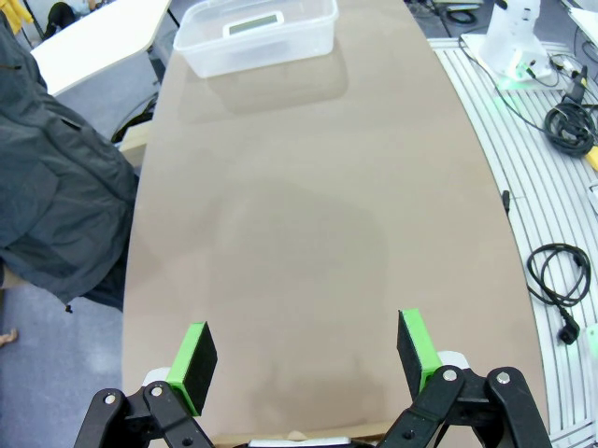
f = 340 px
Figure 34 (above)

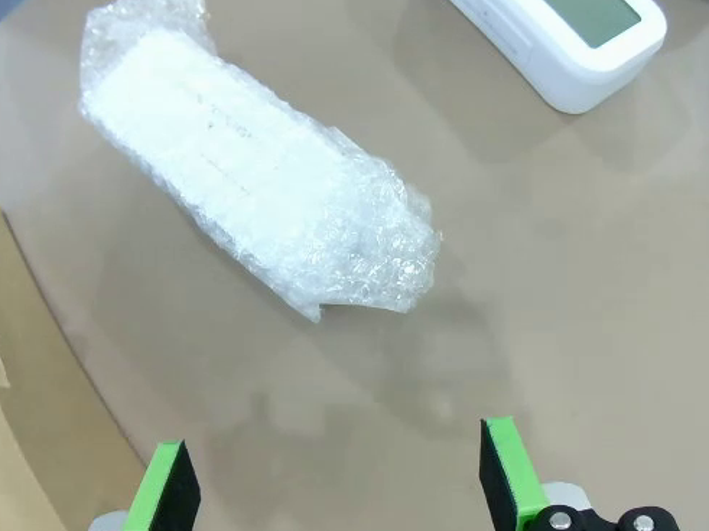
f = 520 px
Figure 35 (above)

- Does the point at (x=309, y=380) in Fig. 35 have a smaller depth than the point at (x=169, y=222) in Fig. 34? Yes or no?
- yes
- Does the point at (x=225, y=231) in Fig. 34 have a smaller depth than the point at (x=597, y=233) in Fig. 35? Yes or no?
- no
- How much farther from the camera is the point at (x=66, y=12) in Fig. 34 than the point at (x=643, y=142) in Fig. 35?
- 2.320 m
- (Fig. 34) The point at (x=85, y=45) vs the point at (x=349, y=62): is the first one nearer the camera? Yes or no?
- no
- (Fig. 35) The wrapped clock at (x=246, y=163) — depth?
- around 0.184 m
